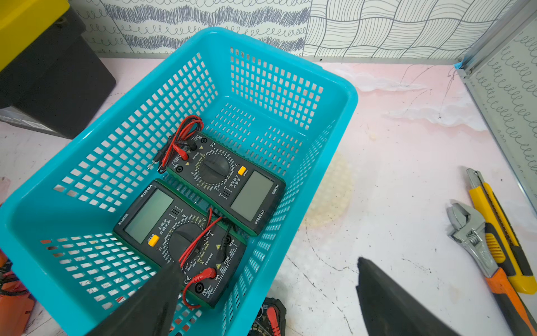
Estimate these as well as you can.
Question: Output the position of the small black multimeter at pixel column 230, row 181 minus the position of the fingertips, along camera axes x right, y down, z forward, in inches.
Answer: (-2.1, -1.1, 7.1)

